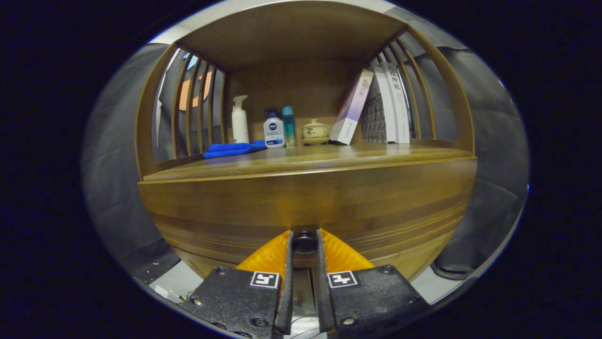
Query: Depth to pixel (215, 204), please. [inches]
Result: 4.8 inches
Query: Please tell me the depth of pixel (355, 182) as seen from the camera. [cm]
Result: 11.6 centimetres
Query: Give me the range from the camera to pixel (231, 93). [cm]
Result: 47.9 centimetres
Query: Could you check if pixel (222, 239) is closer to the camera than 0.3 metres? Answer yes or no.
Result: yes
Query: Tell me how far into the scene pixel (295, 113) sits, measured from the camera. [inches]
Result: 20.5 inches
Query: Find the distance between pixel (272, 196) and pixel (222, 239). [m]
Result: 0.093 metres
